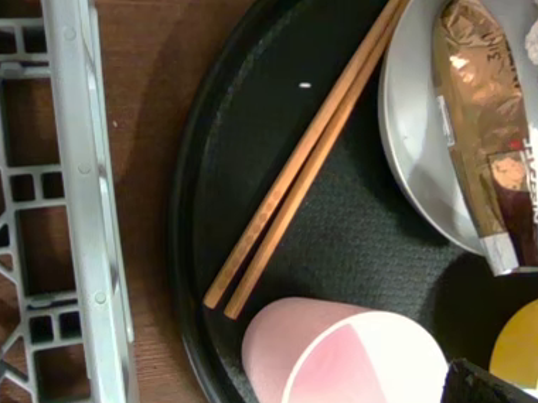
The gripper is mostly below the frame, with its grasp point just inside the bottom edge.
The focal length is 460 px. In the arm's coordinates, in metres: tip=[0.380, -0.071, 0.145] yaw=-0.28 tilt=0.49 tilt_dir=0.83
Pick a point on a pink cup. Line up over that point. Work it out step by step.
Pink cup: at (350, 396)
Where the gripper would land: (155, 284)
Gap right in the image ≈ 0.083 m
Gap up in the image ≈ -0.045 m
Image right, in the arm's axes = (cos(yaw), sin(yaw)) = (cos(-0.28), sin(-0.28)) = (0.961, -0.276)
Image up, in the arm's axes = (-sin(yaw), cos(yaw)) = (0.276, 0.961)
Move = gap right * image right + gap up * image up = 0.083 * (0.961, -0.276) + (-0.045) * (0.276, 0.961) = (0.067, -0.066) m
Goal = tip + move = (0.380, -0.071) + (0.067, -0.066) = (0.447, -0.137) m
Distance to move = sqrt(0.067^2 + (-0.066)^2) = 0.094 m
Lined up before moving (within 0.02 m)? 0.094 >= 0.02, so no
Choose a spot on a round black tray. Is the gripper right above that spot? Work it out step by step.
Round black tray: at (230, 113)
Where the gripper would land: (155, 284)
Gap right in the image ≈ 0.040 m
Gap up in the image ≈ 0.093 m
Image right, in the arm's axes = (cos(yaw), sin(yaw)) = (cos(-0.28), sin(-0.28)) = (0.961, -0.276)
Image up, in the arm's axes = (-sin(yaw), cos(yaw)) = (0.276, 0.961)
Move = gap right * image right + gap up * image up = 0.040 * (0.961, -0.276) + 0.093 * (0.276, 0.961) = (0.064, 0.078) m
Goal = tip + move = (0.380, -0.071) + (0.064, 0.078) = (0.444, 0.007) m
Distance to move = sqrt(0.064^2 + 0.078^2) = 0.101 m
Lined up (within 0.02 m)? 0.101 >= 0.02, so no
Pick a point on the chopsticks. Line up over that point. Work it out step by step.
Chopsticks: at (315, 142)
Where the gripper would land: (155, 284)
Gap right in the image ≈ 0.088 m
Gap up in the image ≈ 0.079 m
Image right, in the arm's axes = (cos(yaw), sin(yaw)) = (cos(-0.28), sin(-0.28)) = (0.961, -0.276)
Image up, in the arm's axes = (-sin(yaw), cos(yaw)) = (0.276, 0.961)
Move = gap right * image right + gap up * image up = 0.088 * (0.961, -0.276) + 0.079 * (0.276, 0.961) = (0.106, 0.052) m
Goal = tip + move = (0.380, -0.071) + (0.106, 0.052) = (0.486, -0.019) m
Distance to move = sqrt(0.106^2 + 0.052^2) = 0.118 m
Lined up before moving (within 0.02 m)? 0.118 >= 0.02, so no
